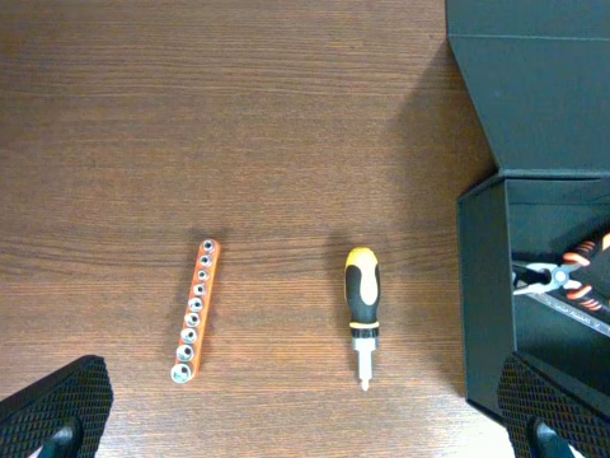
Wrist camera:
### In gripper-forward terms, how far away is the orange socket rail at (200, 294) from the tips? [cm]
Something like 21.9 centimetres.

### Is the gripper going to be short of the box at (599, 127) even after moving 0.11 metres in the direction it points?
yes

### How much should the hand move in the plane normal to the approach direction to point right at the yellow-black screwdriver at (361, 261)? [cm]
You'd move 4.5 centimetres to the right and 10.3 centimetres down.

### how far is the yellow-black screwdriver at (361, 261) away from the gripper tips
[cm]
The gap is 25.4 centimetres.

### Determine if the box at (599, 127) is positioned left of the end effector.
no

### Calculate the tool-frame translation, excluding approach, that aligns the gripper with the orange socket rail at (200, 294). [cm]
Aligning the claw with the orange socket rail at (200, 294) in the gripper's own frame takes 9.1 centimetres to the left and 13.1 centimetres down.

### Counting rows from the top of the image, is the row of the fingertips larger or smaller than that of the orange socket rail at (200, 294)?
The row number is larger for the fingertips.

